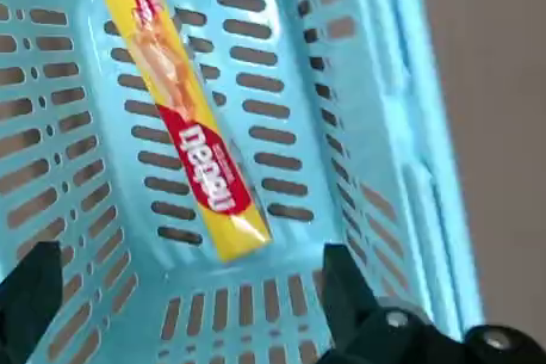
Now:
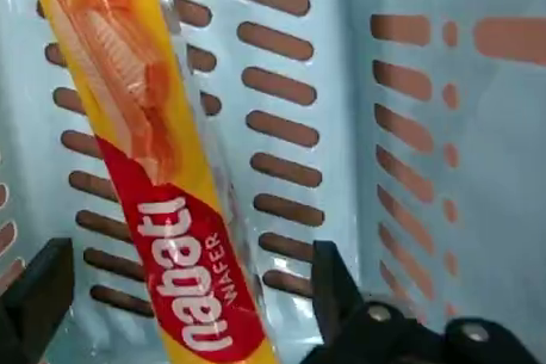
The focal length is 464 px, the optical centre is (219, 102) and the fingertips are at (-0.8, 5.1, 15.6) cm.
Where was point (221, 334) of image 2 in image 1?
[227, 198]
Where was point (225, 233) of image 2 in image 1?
[224, 145]
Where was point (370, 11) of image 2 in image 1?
[301, 29]
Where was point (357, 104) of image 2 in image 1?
[308, 87]
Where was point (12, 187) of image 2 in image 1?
[106, 161]
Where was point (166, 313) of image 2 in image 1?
[199, 191]
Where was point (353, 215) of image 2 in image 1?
[319, 159]
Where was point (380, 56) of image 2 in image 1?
[310, 54]
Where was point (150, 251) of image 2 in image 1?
[187, 157]
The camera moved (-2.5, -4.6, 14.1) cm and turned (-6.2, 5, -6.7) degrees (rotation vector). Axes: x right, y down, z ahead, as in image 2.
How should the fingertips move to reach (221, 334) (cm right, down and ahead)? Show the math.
In image 1: (227, 198)
Lens distortion: small
Corrected for the turn = (227, 198) rotated by (6.2, -5, 6.7) degrees = (178, 145)
Shift in y = 145 - 334 = -189 px
Pixels from centre = 145 - 102 = 43 px
Depth = (focal length * move down - pixels from centre * move ahead) / shift = (464 * (-4.6) - 43 * 14.1) / (-189) = (-2134.4 - 606.3) / (-189) = -2740.7 / (-189) = 14.5 cm
Right of the camera = (x - centre x) * depth / focal length = (221 - 219) * 14.5 / 464 = 0.1 cm
Down from the camera = (y - centre y) * depth / focal length = (334 - 102) * 14.5 / 464 = 7.2 cm
From the fingertips = (right, down, depth) - fingertips = (0.1, 7.2, 14.5) - (-0.8, 5.1, 15.6) = (0.9, 2.1, -1.1) cm
Between the fingers? no
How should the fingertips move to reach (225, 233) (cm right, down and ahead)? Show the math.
In image 1: (224, 145)
Lens distortion: small
Corrected for the turn = (224, 145) rotated by (6.2, -5, 6.7) degrees = (181, 93)
Shift in y = 93 - 233 = -140 px
Pixels from centre = 93 - 102 = -9 px
Depth = (focal length * move down - pixels from centre * move ahead) / shift = (464 * (-4.6) - (-9) * 14.1) / (-140) = (-2134.4 - (-126.9)) / (-140) = -2007.5 / (-140) = 14.3 cm
Right of the camera = (x - centre x) * depth / focal length = (225 - 219) * 14.3 / 464 = 0.2 cm
Down from the camera = (y - centre y) * depth / focal length = (233 - 102) * 14.3 / 464 = 4.0 cm
From the fingertips = (right, down, depth) - fingertips = (0.2, 4.0, 14.3) - (-0.8, 5.1, 15.6) = (1.0, -1.1, -1.3) cm
Between the fingers? maybe
